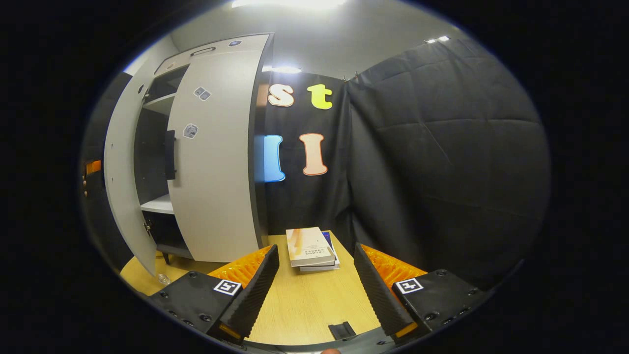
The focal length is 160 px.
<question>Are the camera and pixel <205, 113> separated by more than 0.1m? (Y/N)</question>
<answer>Y</answer>
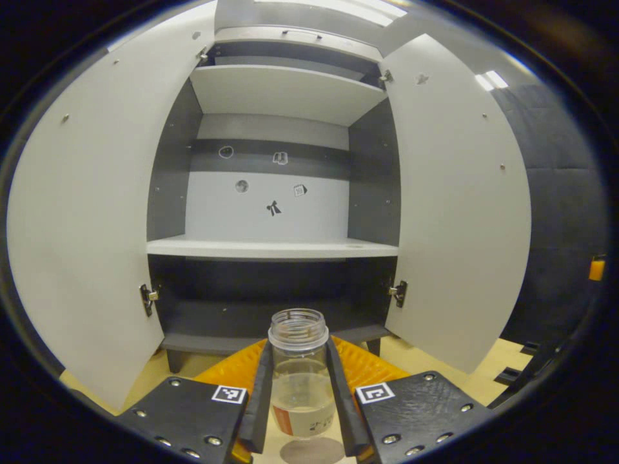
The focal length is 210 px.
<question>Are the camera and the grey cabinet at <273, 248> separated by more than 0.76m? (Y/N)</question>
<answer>N</answer>
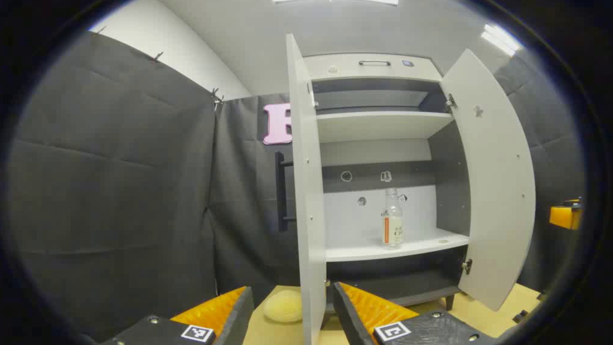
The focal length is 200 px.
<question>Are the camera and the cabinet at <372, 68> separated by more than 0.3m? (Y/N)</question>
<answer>Y</answer>
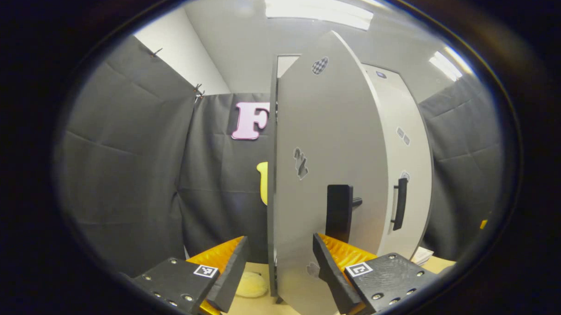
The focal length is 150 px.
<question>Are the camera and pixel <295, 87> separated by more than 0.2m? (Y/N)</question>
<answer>Y</answer>
